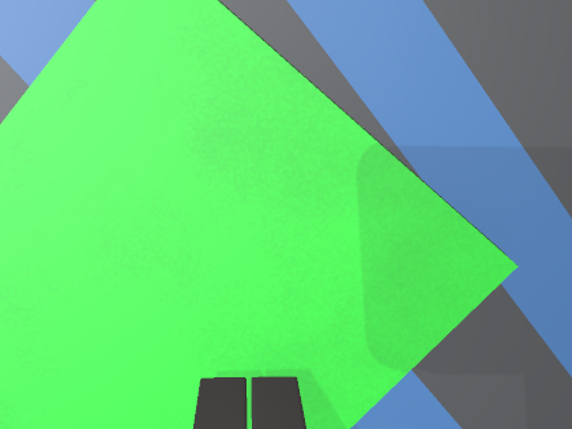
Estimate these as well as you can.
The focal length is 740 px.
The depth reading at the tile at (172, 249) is 5.5 inches.
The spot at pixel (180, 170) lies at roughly 5.3 inches from the camera.
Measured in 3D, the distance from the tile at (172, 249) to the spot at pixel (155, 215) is 0.3 inches.
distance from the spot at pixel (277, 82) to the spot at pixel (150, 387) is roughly 2.7 inches
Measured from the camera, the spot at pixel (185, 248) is 5.5 inches away.
